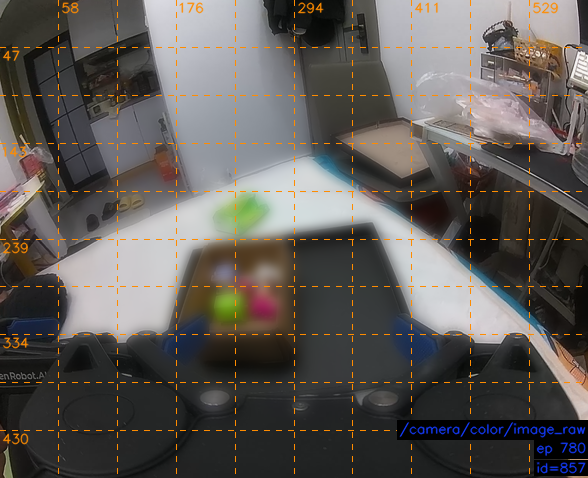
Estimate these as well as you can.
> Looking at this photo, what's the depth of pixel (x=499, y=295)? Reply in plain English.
About 420 millimeters.
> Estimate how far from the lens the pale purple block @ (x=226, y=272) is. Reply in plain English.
521 millimeters from the camera.
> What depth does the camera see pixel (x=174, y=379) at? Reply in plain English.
60 millimeters or so.
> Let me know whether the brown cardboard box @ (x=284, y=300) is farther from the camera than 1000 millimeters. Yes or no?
no
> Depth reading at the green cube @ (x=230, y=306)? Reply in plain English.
Approximately 453 millimeters.
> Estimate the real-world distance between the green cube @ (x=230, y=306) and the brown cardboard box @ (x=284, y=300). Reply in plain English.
I'd say 100 millimeters.
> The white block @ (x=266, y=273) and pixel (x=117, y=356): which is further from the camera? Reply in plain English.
The white block @ (x=266, y=273) is more distant.
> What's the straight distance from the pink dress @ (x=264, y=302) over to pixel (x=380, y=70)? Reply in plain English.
About 1103 millimeters apart.
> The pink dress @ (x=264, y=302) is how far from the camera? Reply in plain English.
469 millimeters from the camera.
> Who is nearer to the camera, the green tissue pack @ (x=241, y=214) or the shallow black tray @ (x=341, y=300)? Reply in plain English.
The shallow black tray.
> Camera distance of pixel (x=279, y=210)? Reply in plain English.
I'd estimate 768 millimeters.
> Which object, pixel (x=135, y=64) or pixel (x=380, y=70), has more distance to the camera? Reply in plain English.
The more distant is pixel (x=135, y=64).
